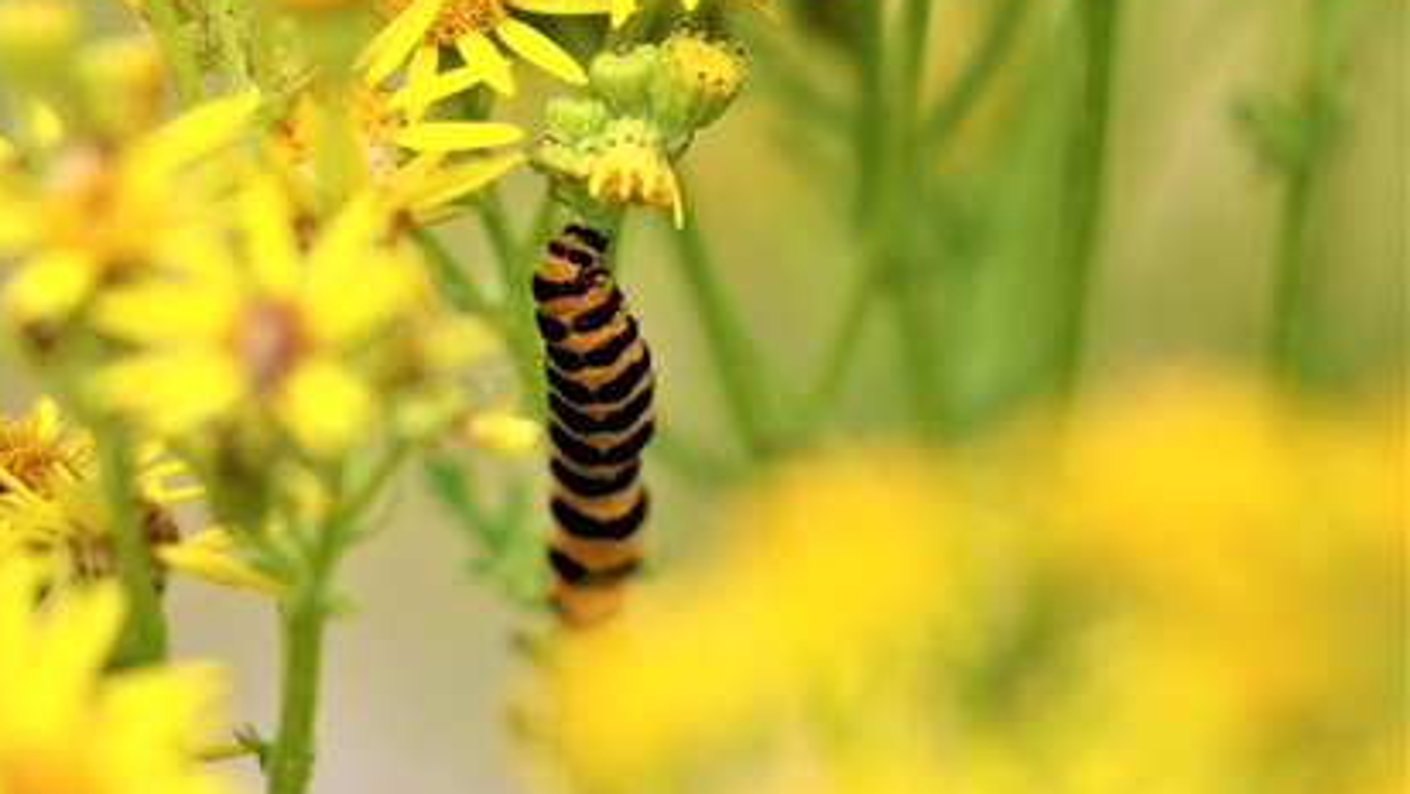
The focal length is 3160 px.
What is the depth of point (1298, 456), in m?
0.253
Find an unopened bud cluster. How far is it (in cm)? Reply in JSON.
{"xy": [638, 121], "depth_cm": 18.4}
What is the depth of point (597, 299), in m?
0.180
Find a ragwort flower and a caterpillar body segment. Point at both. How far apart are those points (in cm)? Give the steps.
Ragwort flower: pixel (258, 330), depth ≈ 15.6 cm
Caterpillar body segment: pixel (593, 426), depth ≈ 19.0 cm
Difference in the image plane ≈ 1.7 cm
Depth difference = 19.0 − 15.6 = 3.4 cm
Straight-line distance = √(difference in the image plane² + depth difference²) = √(1.7² + 3.4²) = 3.8 cm
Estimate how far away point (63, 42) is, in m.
0.159
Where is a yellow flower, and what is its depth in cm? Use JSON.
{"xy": [94, 210], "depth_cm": 15.4}
